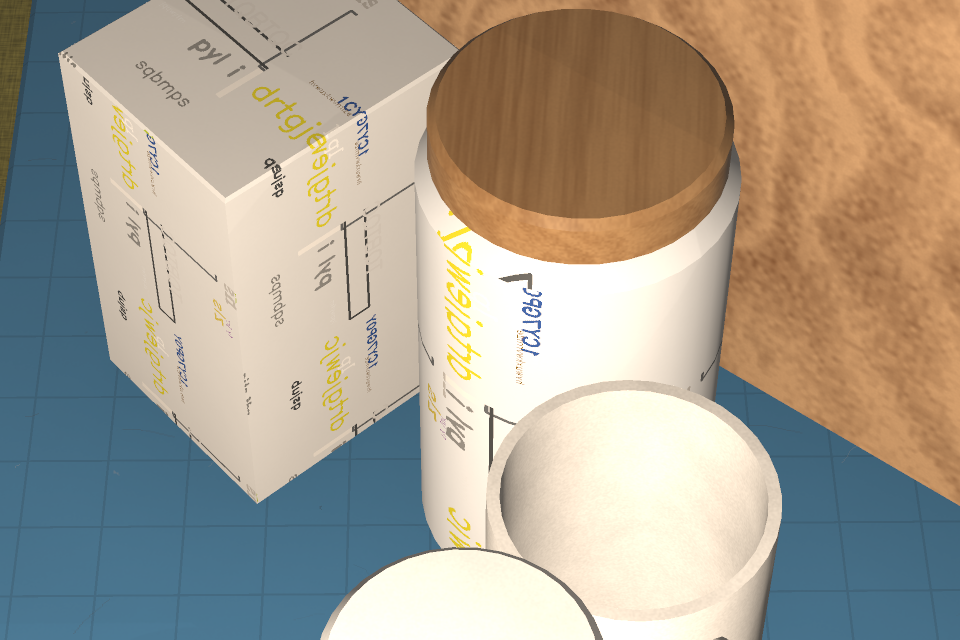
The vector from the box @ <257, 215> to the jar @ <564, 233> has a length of 4 in.
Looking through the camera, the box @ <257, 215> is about 24 in away.
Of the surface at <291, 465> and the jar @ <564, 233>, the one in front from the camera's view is the jar @ <564, 233>.
